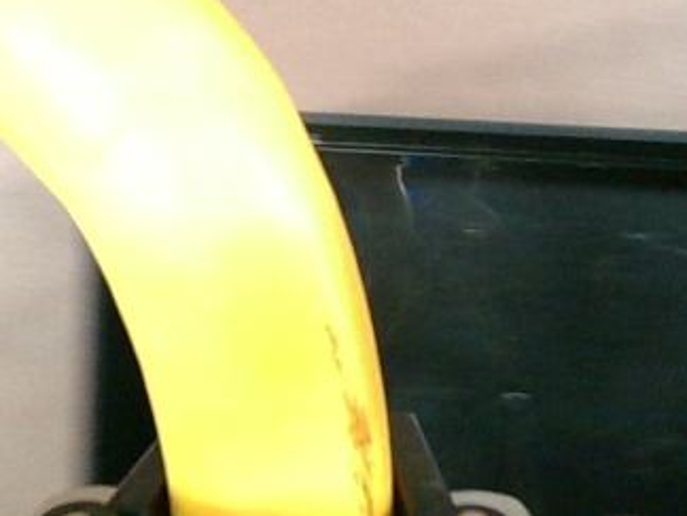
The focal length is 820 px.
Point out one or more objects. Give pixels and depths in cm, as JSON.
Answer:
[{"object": "box", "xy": [679, 291], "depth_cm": 36.2}, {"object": "banana", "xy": [194, 245], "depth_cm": 11.2}]

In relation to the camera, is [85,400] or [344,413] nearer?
[344,413]

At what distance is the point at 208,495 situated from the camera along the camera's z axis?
0.12 metres

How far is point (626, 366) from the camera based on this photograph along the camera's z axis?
0.37 metres

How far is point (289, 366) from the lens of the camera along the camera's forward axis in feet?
0.38

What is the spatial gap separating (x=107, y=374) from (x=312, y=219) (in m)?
0.22

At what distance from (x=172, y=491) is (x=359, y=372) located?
0.03m

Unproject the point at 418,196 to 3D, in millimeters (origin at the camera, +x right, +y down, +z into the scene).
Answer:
(34, -28, 369)

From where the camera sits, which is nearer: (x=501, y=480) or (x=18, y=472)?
(x=501, y=480)

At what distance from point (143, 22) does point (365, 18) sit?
0.868ft

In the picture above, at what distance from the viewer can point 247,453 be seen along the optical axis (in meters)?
0.12

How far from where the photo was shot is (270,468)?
0.397 feet

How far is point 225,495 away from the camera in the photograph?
123mm

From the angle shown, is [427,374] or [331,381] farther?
[427,374]

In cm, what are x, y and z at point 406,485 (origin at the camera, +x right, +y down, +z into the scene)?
(1.0, 3.6, 13.5)

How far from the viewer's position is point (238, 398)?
4.68 inches

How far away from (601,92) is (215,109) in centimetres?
28.2

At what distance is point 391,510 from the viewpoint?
128mm
